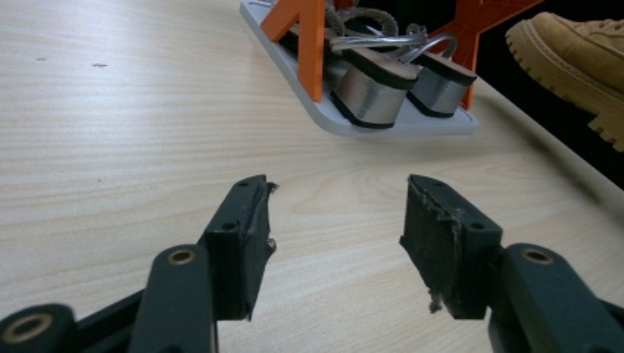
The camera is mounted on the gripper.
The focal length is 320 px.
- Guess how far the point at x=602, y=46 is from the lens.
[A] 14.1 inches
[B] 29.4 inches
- [A]
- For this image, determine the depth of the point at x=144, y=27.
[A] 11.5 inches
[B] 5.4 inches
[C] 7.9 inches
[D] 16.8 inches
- [A]
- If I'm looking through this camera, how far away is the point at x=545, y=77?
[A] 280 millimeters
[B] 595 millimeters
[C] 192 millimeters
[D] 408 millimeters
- [D]
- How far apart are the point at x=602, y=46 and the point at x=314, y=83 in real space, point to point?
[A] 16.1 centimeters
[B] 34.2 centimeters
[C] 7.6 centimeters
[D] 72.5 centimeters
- [B]
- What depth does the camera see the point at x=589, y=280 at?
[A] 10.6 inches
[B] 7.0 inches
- [A]
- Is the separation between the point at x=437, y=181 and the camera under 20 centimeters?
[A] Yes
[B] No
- [A]
